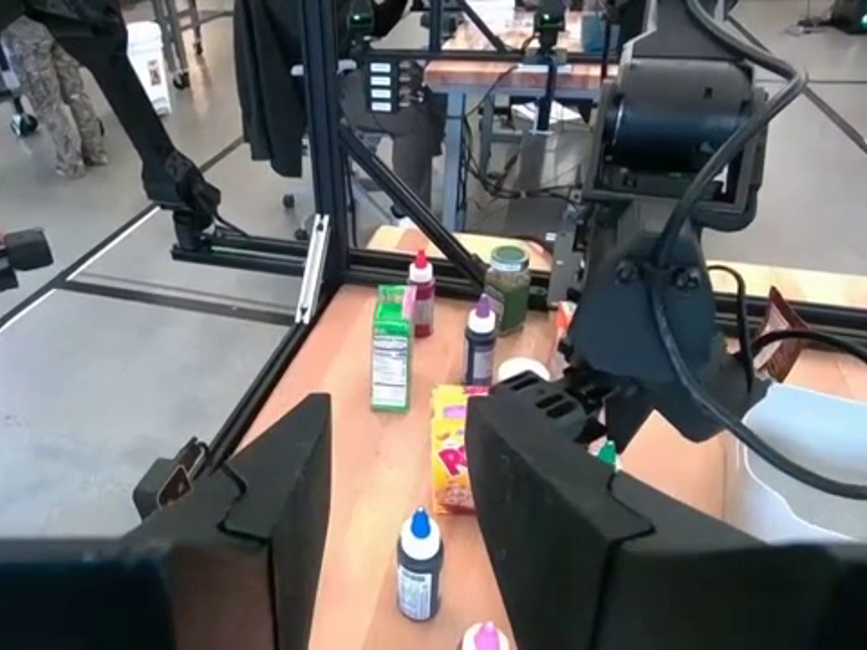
Does reaching the box at (450, 396) mean moving the hand left or right? Easy: right.
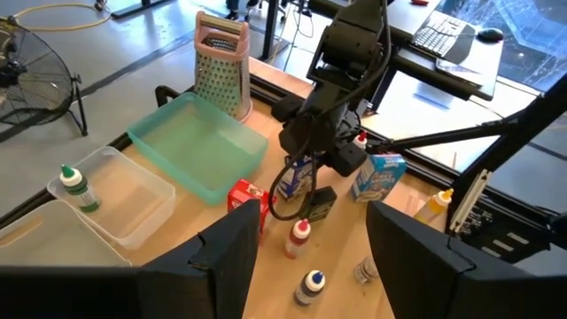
Does reaching the red box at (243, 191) mean moving the hand left or right? Easy: left.
